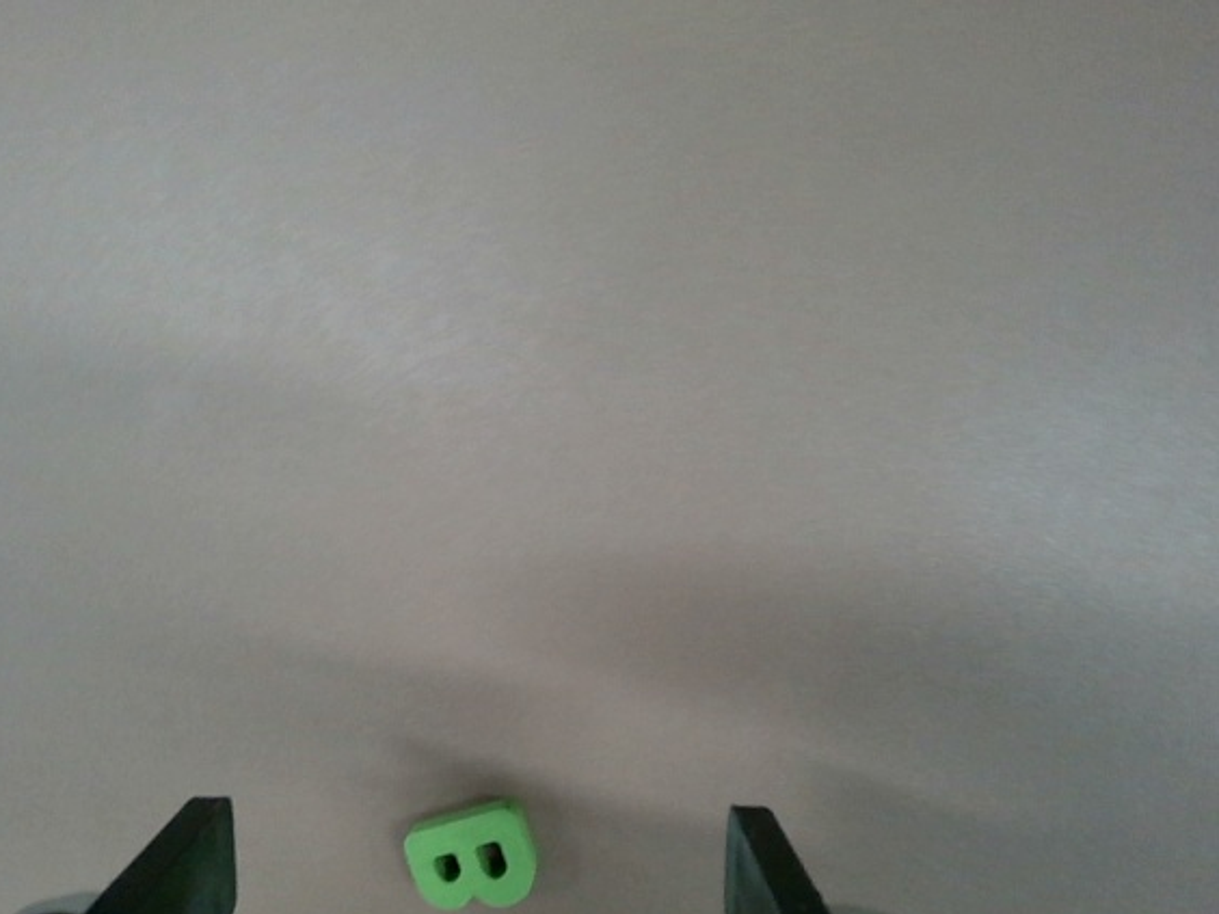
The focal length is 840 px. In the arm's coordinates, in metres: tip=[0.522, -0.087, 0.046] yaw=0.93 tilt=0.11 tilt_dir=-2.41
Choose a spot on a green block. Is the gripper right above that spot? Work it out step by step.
Green block: at (467, 854)
Where the gripper would land: (516, 754)
Gap right in the picture ≈ -0.012 m
Gap up in the picture ≈ -0.025 m
Picture right, in the arm's axes = (cos(yaw), sin(yaw)) = (cos(0.93), sin(0.93)) = (0.598, 0.802)
Picture up, in the arm's axes = (-sin(yaw), cos(yaw)) = (-0.802, 0.598)
Move = gap right × picture right + gap up × picture up = -0.012 × (0.598, 0.802) + (-0.025) × (-0.802, 0.598) = (0.013, -0.025) m
Goal = tip + move = (0.522, -0.087) + (0.013, -0.025) = (0.535, -0.112) m
Length of the move = √(0.013² + (-0.025)²) = 0.028 m
Lined up (within 0.02 m)? 0.028 ≥ 0.02, so no
